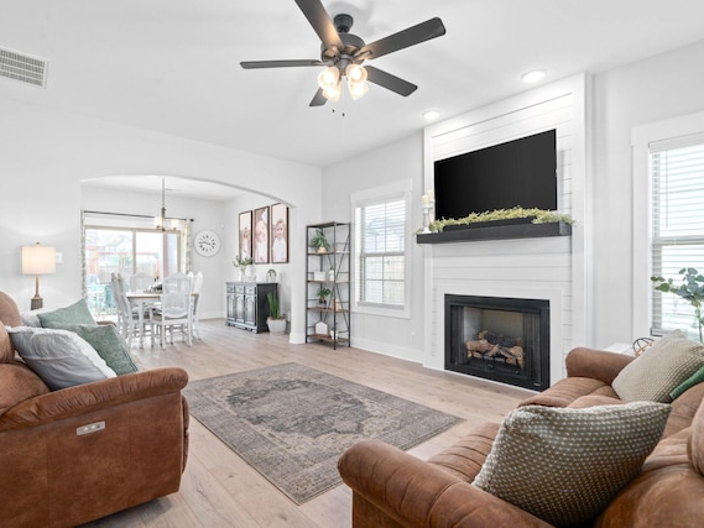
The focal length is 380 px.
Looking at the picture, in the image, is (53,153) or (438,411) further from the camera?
(53,153)

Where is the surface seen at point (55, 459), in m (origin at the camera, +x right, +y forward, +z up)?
(-1.26, 1.57, -0.83)

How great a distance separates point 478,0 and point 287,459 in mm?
3105

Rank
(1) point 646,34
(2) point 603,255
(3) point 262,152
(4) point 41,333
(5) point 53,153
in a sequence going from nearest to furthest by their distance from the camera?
(4) point 41,333
(1) point 646,34
(2) point 603,255
(5) point 53,153
(3) point 262,152

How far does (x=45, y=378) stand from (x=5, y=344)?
0.23 metres

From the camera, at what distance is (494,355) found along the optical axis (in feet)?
13.2

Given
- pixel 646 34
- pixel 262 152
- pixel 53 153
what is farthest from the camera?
pixel 262 152

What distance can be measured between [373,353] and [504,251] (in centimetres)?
235

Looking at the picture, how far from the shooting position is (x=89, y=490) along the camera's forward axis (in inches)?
65.1

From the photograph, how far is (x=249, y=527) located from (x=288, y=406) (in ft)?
4.77

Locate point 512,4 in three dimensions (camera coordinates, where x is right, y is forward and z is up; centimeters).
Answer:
(103, 246, 167)

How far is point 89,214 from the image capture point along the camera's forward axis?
738 centimetres

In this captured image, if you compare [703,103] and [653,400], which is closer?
[653,400]

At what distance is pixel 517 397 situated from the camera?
11.4 feet

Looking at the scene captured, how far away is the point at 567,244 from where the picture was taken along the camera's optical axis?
11.2 ft

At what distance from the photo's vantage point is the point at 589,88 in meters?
3.40

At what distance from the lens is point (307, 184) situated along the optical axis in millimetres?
6152

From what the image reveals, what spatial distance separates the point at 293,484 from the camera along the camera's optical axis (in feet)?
6.79

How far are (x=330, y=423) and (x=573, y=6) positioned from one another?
330 cm

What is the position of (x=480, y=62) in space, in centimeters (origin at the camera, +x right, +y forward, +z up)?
(105, 315, 166)

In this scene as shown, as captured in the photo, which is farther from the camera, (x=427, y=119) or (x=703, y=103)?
(x=427, y=119)

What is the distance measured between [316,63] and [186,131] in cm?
273

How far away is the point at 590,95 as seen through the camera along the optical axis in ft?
11.2
